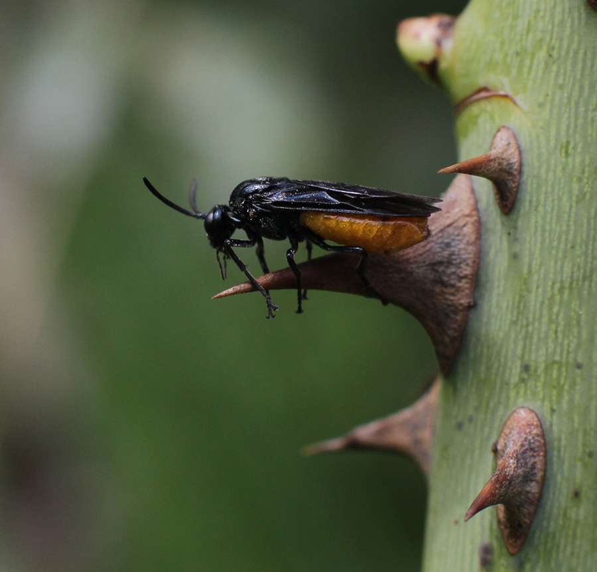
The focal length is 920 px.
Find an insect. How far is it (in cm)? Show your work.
Pixel: (310, 223)
Endpoints: (147, 187), (426, 223)
Apparent size = √((426 − 147)² + (223 − 187)²) = 281 px
True size ≈ 1.1 cm
Distance from the camera = focal length × true size ÷ apparent size = 920 × 1.1 ÷ 281 = 3.6 cm
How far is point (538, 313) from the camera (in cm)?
2.4
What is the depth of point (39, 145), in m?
0.04
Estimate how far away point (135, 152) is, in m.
0.04
